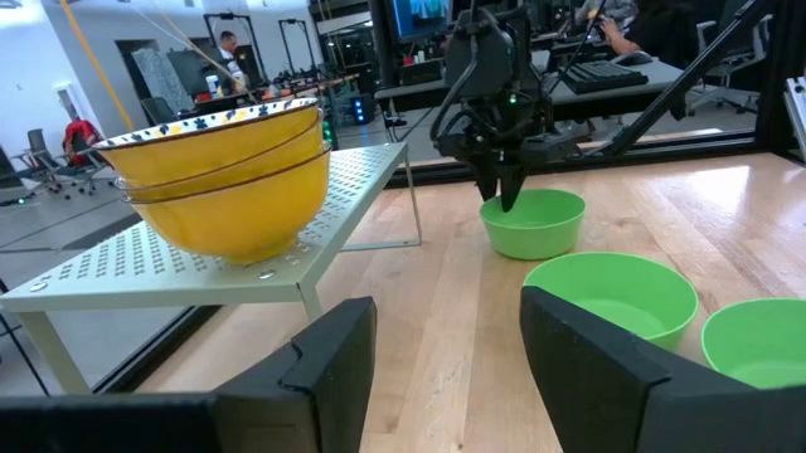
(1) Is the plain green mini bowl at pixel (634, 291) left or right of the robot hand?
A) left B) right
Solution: B) right
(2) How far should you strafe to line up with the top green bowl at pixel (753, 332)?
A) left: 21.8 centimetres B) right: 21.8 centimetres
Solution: B) right: 21.8 centimetres
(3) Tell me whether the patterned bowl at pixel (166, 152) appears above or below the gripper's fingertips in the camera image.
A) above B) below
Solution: A) above
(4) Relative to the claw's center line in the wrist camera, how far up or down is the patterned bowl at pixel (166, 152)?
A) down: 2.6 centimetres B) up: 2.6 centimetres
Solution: B) up: 2.6 centimetres
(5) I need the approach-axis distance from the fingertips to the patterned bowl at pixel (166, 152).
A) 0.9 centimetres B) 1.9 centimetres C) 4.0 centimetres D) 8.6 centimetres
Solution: D) 8.6 centimetres
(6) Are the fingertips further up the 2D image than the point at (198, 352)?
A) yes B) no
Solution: A) yes
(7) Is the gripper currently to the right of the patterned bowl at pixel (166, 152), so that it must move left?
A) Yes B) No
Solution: A) Yes
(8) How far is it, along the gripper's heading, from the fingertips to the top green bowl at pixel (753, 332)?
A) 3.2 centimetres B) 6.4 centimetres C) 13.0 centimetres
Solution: C) 13.0 centimetres
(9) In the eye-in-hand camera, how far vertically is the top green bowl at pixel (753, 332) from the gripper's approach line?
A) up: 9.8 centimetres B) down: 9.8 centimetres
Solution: B) down: 9.8 centimetres
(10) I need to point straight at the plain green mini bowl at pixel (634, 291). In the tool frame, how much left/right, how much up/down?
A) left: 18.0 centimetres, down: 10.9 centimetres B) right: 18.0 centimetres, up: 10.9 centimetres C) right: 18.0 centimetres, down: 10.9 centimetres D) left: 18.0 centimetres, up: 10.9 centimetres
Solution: C) right: 18.0 centimetres, down: 10.9 centimetres
